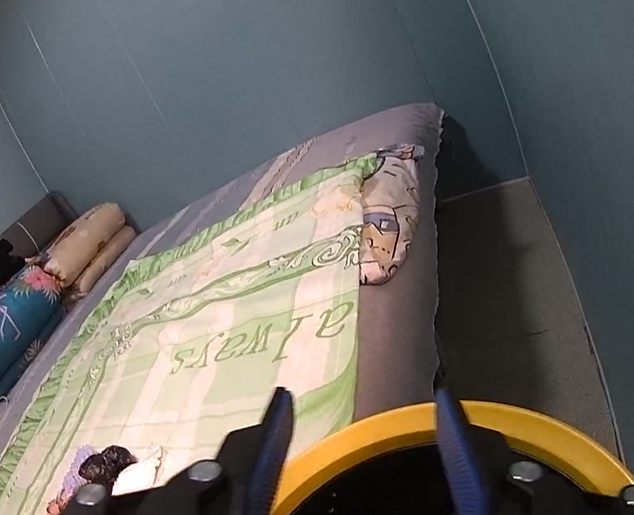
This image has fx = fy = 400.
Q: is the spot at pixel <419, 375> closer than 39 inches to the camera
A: Yes
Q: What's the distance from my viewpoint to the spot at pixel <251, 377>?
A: Approx. 481 millimeters
